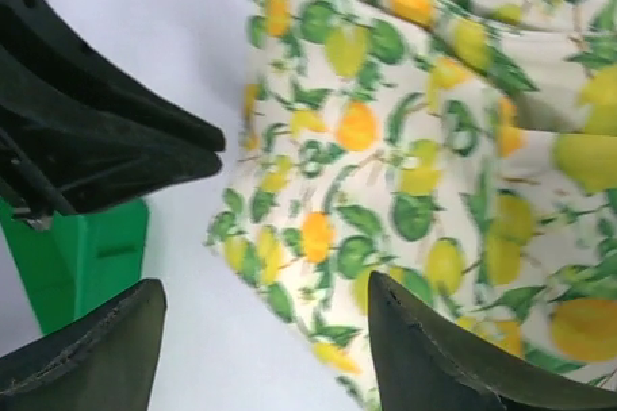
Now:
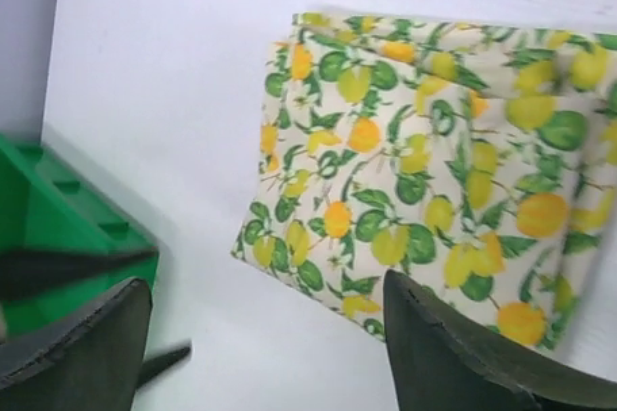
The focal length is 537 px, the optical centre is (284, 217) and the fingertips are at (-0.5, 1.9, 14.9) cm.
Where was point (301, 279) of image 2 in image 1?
[270, 302]
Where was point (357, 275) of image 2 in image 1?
[333, 319]
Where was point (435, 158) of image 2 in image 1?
[447, 182]
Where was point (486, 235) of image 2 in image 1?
[506, 323]
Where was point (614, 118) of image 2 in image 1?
out of view
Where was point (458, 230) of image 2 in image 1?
[467, 298]
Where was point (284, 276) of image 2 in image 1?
[255, 291]
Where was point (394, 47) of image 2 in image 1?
out of view
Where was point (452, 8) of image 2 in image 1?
out of view
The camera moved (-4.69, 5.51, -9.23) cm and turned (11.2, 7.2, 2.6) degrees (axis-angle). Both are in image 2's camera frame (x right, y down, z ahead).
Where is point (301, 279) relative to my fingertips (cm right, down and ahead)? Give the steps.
Same point in image 1: (270, 302)
Lens distortion: small
Without the rotation = (270, 302) rotated by (-11.2, -7.2, -2.6) degrees = (206, 418)
Shift in y = 418 − 279 = 139 px
Pixels from centre = 418 − 217 = 201 px
Depth = (focal length × move down − pixels from centre × move ahead) / shift = (537 × 5.51 − 201 × (-9.23)) / 139 = (2958.87 − (-1855.23)) / 139 = 4814.1 / 139 = 34.6 cm
Right of the camera = (x − centre x) × depth / focal length = (301 − 284) × 34.6 / 537 = 1.1 cm
Down from the camera = (y − centre y) × depth / focal length = (279 − 217) × 34.6 / 537 = 4.0 cm
Offset = (right, down, depth) − fingertips = (1.1, 4.0, 34.6) − (-0.5, 1.9, 14.9) = (1.6, 2.1, 19.7) cm
Between the fingers? no
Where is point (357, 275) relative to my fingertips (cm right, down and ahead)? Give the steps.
Same point in image 1: (333, 319)
Lens distortion: small
Without the rotation = (333, 319) rotated by (-11.2, -7.2, -2.6) degrees = (273, 432)
Shift in y = 432 − 275 = 157 px
Pixels from centre = 432 − 217 = 215 px
Depth = (focal length × move down − pixels from centre × move ahead) / shift = (537 × 5.51 − 215 × (-9.23)) / 157 = (2958.87 − (-1984.45)) / 157 = 4943.32 / 157 = 31.5 cm
Right of the camera = (x − centre x) × depth / focal length = (357 − 284) × 31.5 / 537 = 4.3 cm
Down from the camera = (y − centre y) × depth / focal length = (275 − 217) × 31.5 / 537 = 3.4 cm
Offset = (right, down, depth) − fingertips = (4.3, 3.4, 31.5) − (-0.5, 1.9, 14.9) = (4.8, 1.5, 16.6) cm
Between the fingers? no
